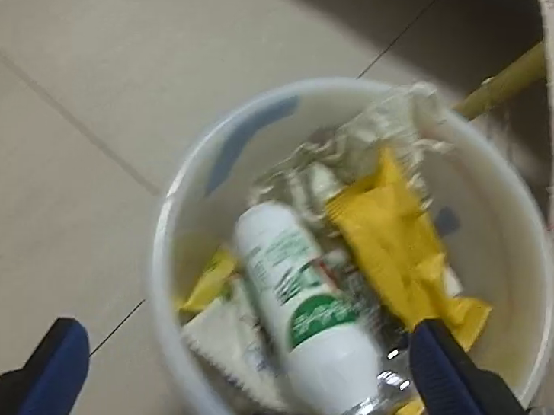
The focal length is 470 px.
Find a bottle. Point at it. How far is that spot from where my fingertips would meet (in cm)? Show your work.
Where the fingertips would meet: at (247, 325), depth ≈ 13.1 cm
Bottle: at (328, 354), depth ≈ 17.4 cm
Ahead = object depth − fingertip depth = 17.4 − 13.1 = 4.3 cm
Right of the fingertips ≈ 3.1 cm
Down from the fingertips ≈ 2.4 cm
Distance = √(ahead² + right² + down²) = √(4.3² + 3.1² + 2.4²) = 5.8 cm
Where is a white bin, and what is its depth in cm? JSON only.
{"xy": [488, 220], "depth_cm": 22.4}
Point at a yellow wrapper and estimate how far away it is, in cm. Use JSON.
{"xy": [391, 237], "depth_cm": 19.1}
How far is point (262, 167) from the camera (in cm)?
24.3
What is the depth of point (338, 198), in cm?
19.9
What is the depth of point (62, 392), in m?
0.09
